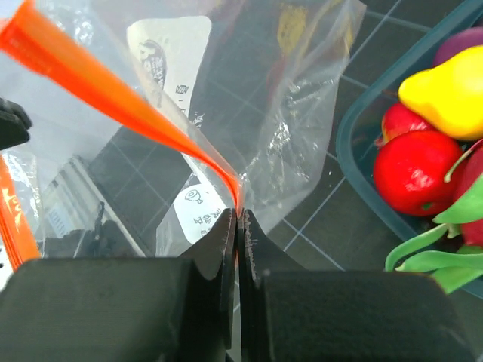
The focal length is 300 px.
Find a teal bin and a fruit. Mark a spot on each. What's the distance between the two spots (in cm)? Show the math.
Teal bin: at (359, 130), depth: about 35.1 cm
Fruit: at (413, 164), depth: about 25.8 cm
Offset across the image: about 4.7 cm
Depth offset = 35.1 - 25.8 = 9.3 cm
Distance = sqrt(offset across the image^2 + depth offset^2) = sqrt(4.7^2 + 9.3^2) = 10.4 cm
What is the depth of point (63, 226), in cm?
59.2
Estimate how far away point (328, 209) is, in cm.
38.3
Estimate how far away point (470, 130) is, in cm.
24.2
